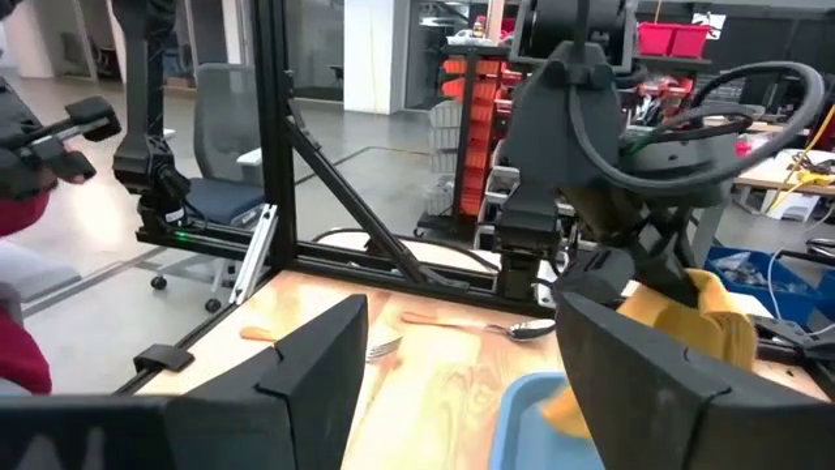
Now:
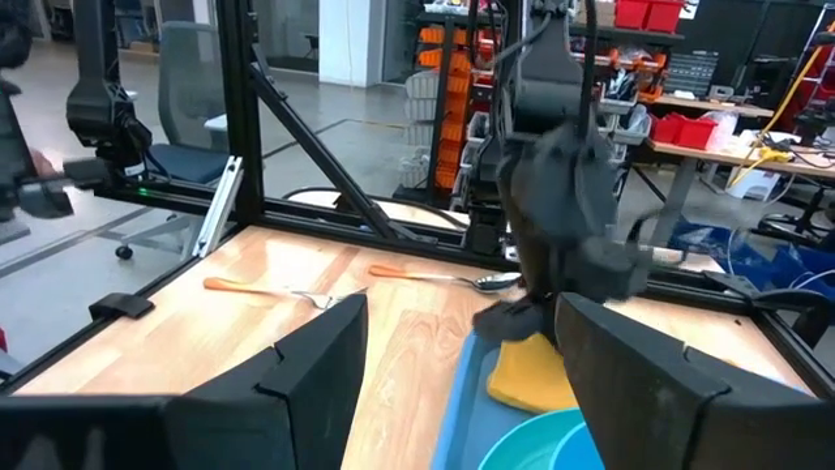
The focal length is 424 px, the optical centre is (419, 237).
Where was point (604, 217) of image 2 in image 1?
moved
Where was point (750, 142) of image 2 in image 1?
[788, 165]
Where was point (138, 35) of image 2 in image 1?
[175, 72]
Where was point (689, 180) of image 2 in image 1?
[722, 203]
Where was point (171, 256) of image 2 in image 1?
[203, 286]
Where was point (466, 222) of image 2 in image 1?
[497, 264]
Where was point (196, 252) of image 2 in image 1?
[233, 299]
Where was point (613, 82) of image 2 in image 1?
[639, 109]
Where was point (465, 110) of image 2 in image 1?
[488, 138]
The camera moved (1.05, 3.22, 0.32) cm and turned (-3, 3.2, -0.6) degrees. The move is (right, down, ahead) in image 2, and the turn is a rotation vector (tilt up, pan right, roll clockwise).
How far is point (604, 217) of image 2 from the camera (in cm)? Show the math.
Match in image 1: it moved, so can't triangulate
Estimated depth ≈ 29.6 cm
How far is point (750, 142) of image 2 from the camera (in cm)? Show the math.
Match in image 1: (788, 165)
Lens distortion: small
With the camera's turn undone = (788, 165) rotated by (3, -3.2, 0.6) degrees = (752, 149)
Parallax in y = 149 - 142 = 7 px, too small to triangulate
Estimated depth ≈ 189.8 cm
